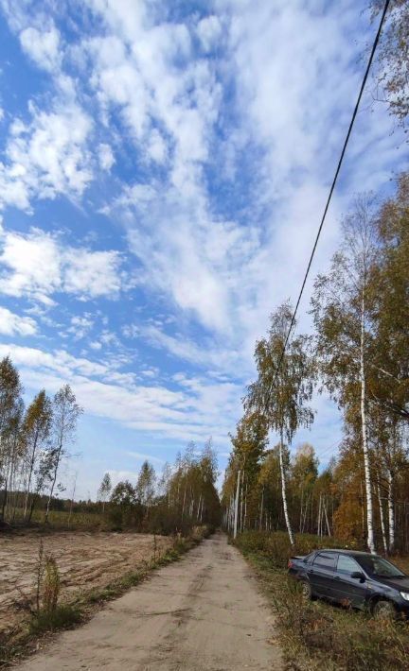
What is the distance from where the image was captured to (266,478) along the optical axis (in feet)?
151

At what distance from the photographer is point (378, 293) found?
14.7 metres

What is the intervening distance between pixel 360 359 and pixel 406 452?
5111 millimetres

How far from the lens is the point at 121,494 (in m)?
43.9

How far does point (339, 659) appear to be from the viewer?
5.66 meters

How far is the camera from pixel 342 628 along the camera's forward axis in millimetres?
6258

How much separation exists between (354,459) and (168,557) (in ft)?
27.5

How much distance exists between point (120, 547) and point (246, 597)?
15861mm

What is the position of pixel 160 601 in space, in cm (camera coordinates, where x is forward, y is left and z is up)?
(1008, 93, -562)

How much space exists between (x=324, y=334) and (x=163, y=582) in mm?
9541

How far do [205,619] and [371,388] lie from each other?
10199 millimetres

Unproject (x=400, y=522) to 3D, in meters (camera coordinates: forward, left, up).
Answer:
(47.22, -19.32, -18.48)

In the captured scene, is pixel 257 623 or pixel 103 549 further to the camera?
pixel 103 549

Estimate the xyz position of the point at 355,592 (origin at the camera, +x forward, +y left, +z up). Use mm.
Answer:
(10383, -3282, -5586)

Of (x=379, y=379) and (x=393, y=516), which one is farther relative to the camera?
(x=393, y=516)

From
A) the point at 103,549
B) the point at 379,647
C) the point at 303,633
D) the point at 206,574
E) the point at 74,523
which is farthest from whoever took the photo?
the point at 74,523

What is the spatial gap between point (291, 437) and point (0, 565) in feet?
47.6

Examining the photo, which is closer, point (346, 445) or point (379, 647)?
point (379, 647)

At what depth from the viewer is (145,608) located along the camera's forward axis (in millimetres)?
9273

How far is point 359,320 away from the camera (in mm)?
16594

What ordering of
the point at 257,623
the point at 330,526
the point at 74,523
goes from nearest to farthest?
1. the point at 257,623
2. the point at 74,523
3. the point at 330,526

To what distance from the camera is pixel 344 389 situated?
55.4ft

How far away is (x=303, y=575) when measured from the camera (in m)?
12.5
